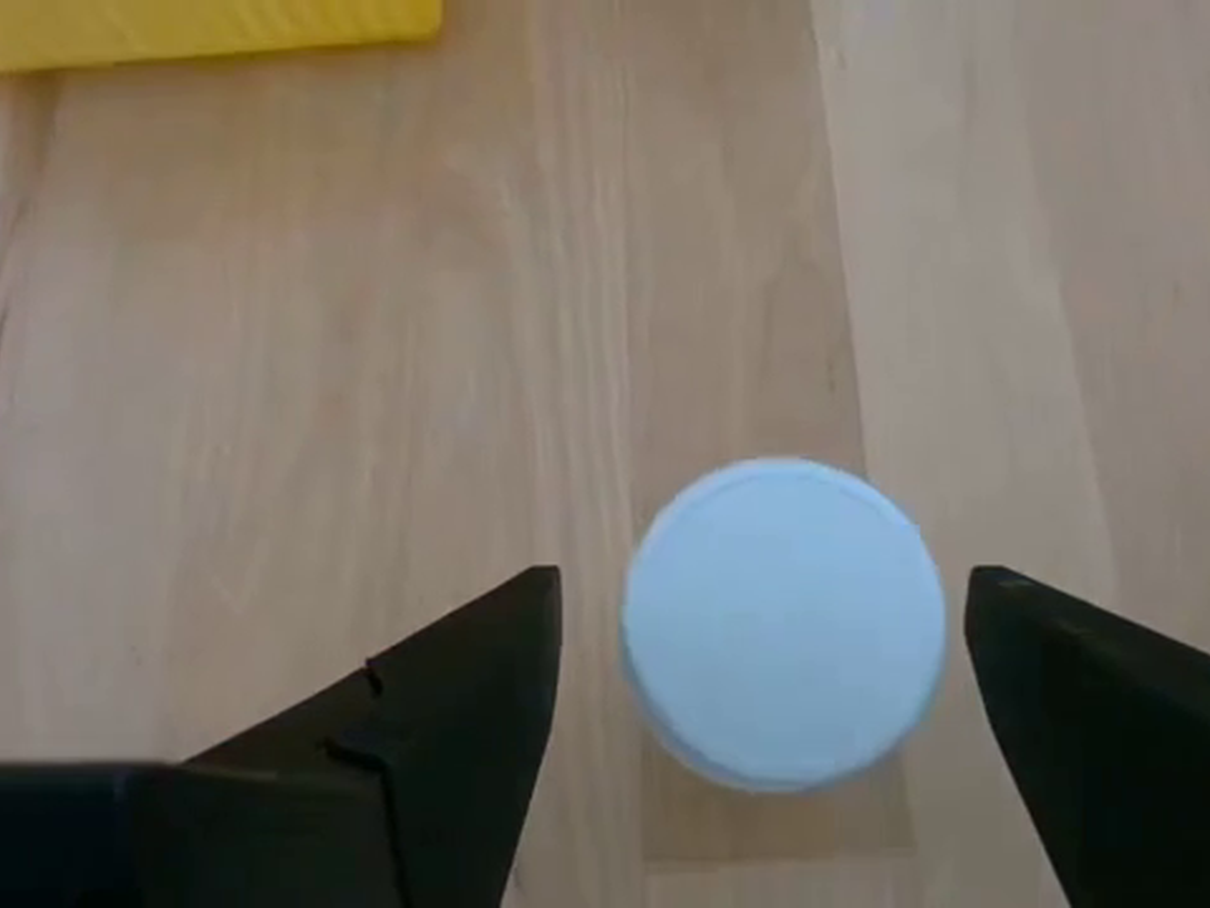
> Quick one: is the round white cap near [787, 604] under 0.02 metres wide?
no
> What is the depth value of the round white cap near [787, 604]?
0.090 metres
